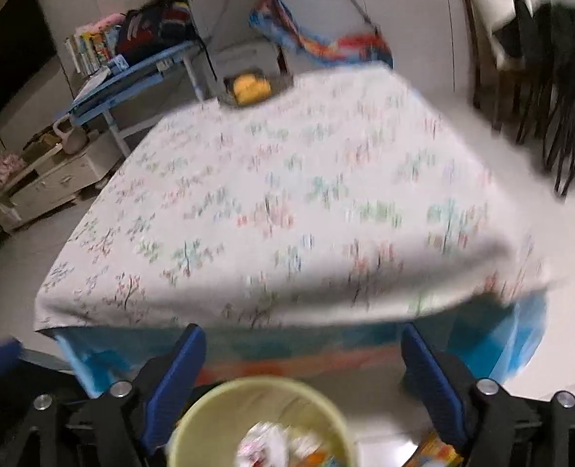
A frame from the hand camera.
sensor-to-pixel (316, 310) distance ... 211 mm
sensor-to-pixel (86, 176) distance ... 1457 mm
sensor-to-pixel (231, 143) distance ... 387 mm
